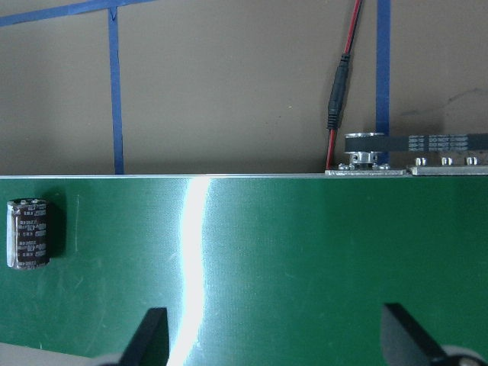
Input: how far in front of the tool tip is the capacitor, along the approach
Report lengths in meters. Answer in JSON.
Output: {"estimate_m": 0.122}
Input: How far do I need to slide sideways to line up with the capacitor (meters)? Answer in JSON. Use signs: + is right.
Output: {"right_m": -0.187}
